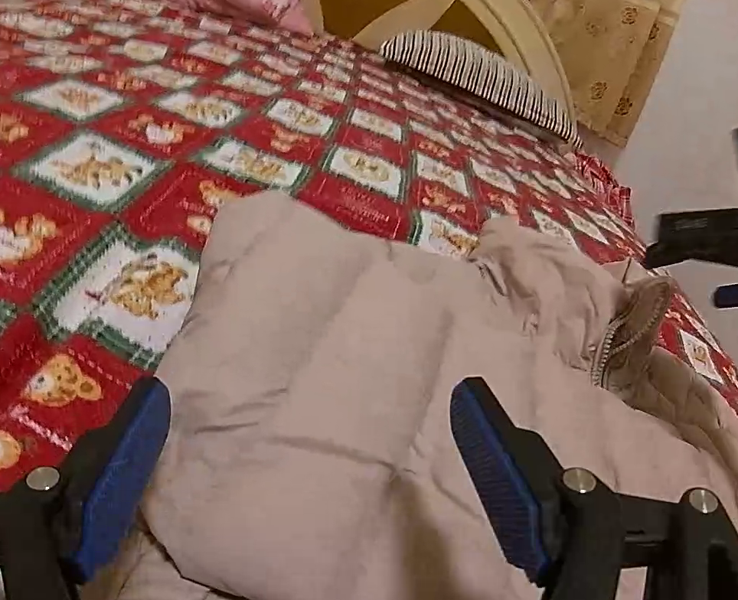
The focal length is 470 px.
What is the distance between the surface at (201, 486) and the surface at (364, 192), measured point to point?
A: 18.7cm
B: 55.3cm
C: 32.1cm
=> C
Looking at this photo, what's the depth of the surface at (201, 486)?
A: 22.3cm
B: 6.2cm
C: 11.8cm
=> C
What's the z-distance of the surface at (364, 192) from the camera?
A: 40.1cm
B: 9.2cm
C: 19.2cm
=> A
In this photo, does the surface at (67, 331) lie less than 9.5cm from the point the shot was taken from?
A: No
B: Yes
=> A
